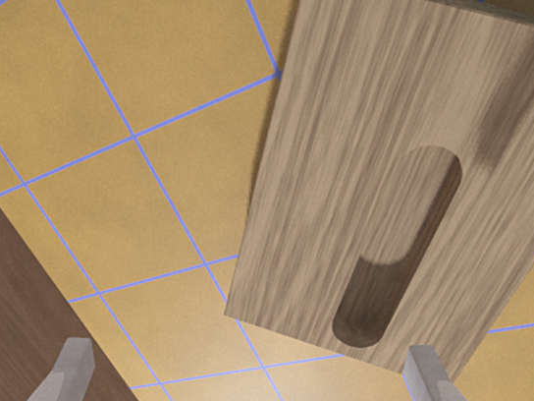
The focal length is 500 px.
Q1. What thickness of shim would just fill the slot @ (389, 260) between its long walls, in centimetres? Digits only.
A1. 2

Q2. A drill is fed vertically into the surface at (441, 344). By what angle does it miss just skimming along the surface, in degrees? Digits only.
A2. 90

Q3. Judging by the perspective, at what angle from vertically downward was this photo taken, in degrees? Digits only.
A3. 30

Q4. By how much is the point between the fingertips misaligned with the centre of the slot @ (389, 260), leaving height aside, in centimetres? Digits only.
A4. 4

